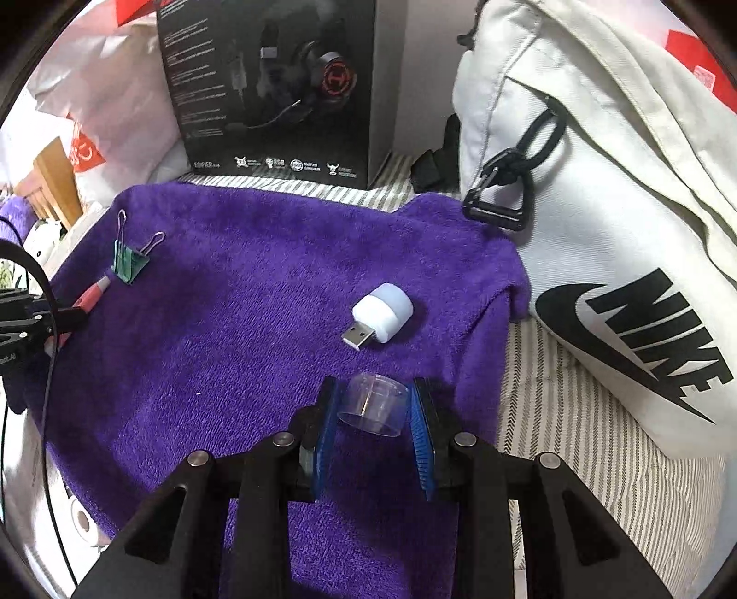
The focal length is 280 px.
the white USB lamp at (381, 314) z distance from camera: 12.8 centimeters
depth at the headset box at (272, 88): 15.5 centimeters
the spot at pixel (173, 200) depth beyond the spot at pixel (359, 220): 2.3 centimeters
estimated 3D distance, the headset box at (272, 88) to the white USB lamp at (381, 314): 19.3 centimeters
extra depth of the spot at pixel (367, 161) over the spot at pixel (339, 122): 2.6 centimeters
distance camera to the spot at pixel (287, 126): 18.5 centimeters
